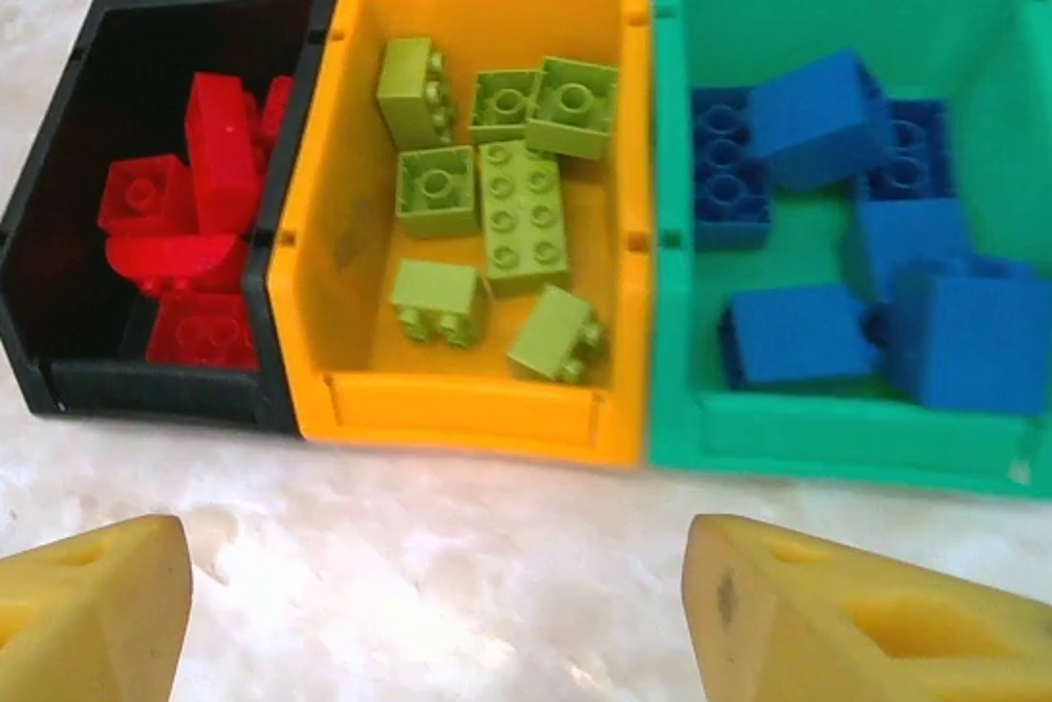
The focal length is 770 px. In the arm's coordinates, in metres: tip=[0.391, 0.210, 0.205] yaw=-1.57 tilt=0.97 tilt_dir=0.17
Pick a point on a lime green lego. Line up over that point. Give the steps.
Lime green lego: pixel (520, 179)
Spot straight below the gripper: (571, 635)
Error right in the picture ~ -0.003 m
Error up in the picture ~ 0.169 m
Picture right, in the arm's axes = (cos(yaw), sin(yaw)) = (cos(-1.57), sin(-1.57)) = (0.001, -1.000)
Picture up, in the arm's axes = (-sin(yaw), cos(yaw)) = (1.000, 0.001)
Move = error right * picture right + error up * picture up = -0.003 * (0.001, -1.000) + 0.169 * (1.000, 0.001) = (0.169, 0.003) m
New position = tip + move = (0.391, 0.210) + (0.169, 0.003) = (0.560, 0.213) m
Distance to move = sqrt(0.169**2 + 0.003**2) = 0.169 m
Already lined up (within 0.02 m)? 0.169 >= 0.02, so no
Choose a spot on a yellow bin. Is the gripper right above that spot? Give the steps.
Yellow bin: pixel (365, 384)
Spot straight below the gripper: (571, 635)
Error right in the picture ~ -0.059 m
Error up in the picture ~ 0.078 m
Picture right, in the arm's axes = (cos(yaw), sin(yaw)) = (cos(-1.57), sin(-1.57)) = (0.001, -1.000)
Picture up, in the arm's axes = (-sin(yaw), cos(yaw)) = (1.000, 0.001)
Move = error right * picture right + error up * picture up = -0.059 * (0.001, -1.000) + 0.078 * (1.000, 0.001) = (0.078, 0.059) m
New position = tip + move = (0.391, 0.210) + (0.078, 0.059) = (0.469, 0.269) m
Distance to move = sqrt(0.078**2 + 0.059**2) = 0.098 m
Lined up (within 0.02 m)? 0.098 >= 0.02, so no
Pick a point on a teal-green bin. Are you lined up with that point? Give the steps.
Teal-green bin: pixel (942, 4)
Spot straight below the gripper: (571, 635)
Error right in the picture ~ 0.151 m
Error up in the picture ~ 0.190 m
Picture right, in the arm's axes = (cos(yaw), sin(yaw)) = (cos(-1.57), sin(-1.57)) = (0.001, -1.000)
Picture up, in the arm's axes = (-sin(yaw), cos(yaw)) = (1.000, 0.001)
Move = error right * picture right + error up * picture up = 0.151 * (0.001, -1.000) + 0.190 * (1.000, 0.001) = (0.190, -0.151) m
New position = tip + move = (0.391, 0.210) + (0.190, -0.151) = (0.581, 0.059) m
Distance to move = sqrt(0.190**2 + (-0.151)**2) = 0.243 m
Lined up (within 0.02 m)? 0.243 >= 0.02, so no
